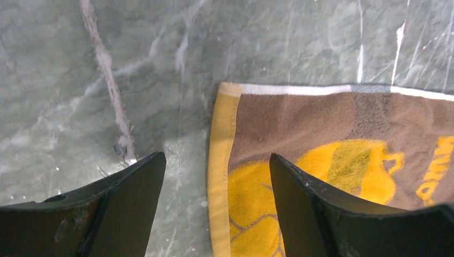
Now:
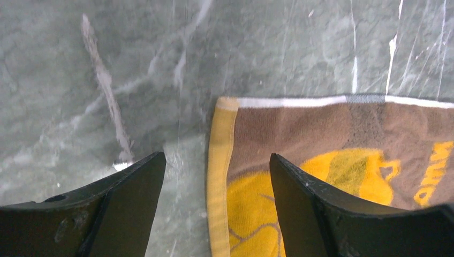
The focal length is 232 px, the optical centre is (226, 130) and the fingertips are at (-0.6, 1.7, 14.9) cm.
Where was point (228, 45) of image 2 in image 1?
[232, 29]
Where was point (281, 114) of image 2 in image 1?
[285, 101]
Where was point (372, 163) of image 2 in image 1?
[375, 155]
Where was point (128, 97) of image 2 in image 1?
[128, 80]
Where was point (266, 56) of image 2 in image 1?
[271, 41]
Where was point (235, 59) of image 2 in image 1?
[239, 43]
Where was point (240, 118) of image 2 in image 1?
[242, 105]
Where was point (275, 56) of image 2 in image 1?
[279, 41]
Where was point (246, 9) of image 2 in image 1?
out of view
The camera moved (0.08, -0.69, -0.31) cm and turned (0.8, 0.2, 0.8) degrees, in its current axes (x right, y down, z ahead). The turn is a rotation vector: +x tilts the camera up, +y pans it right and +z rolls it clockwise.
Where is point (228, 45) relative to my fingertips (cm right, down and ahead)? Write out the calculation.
Match in image 1: (232, 29)
Lens distortion: small, but there's too little parallax to triangulate reliably
Depth by eye ≈ 14.6 cm
Right of the camera = (x - centre x) * depth / focal length = (228 - 226) * 14.6 / 232 = 0.1 cm
Down from the camera = (y - centre y) * depth / focal length = (45 - 130) * 14.6 / 232 = -5.3 cm
Offset = (right, down, depth) - fingertips = (0.1, -5.3, 14.6) - (-0.6, 1.7, 14.9) = (0.7, -7.0, -0.3) cm
Between the fingers? no
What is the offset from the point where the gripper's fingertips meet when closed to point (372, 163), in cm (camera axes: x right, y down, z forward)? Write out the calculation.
Match in image 1: (375, 155)
Lens distortion: small
Corrected for the turn = (375, 155) rotated by (-0.8, -0.2, -0.8) degrees = (374, 156)
Parallax in y = 156 - 163 = -7 px, too small to triangulate
Depth by eye ≈ 23.2 cm
Right of the camera ≈ 14.8 cm
Down from the camera ≈ 3.4 cm
Offset = (right, down, depth) - fingertips = (14.8, 3.4, 23.2) - (-0.6, 1.7, 14.9) = (15.4, 1.7, 8.3) cm
Between the fingers? no
